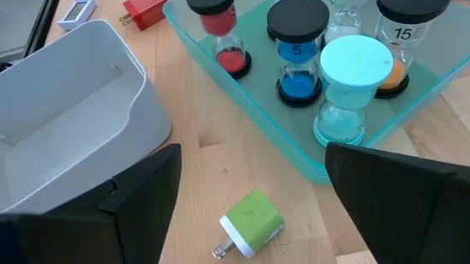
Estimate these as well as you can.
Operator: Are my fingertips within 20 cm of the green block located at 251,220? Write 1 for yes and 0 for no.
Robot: 1
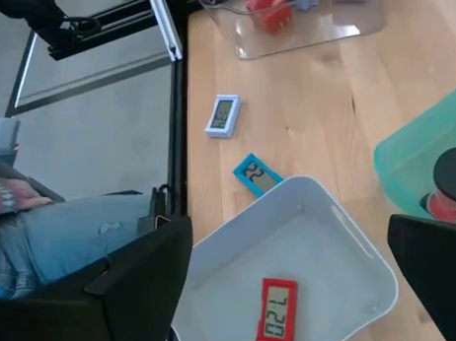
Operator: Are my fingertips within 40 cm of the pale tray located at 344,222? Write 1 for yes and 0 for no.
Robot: 1
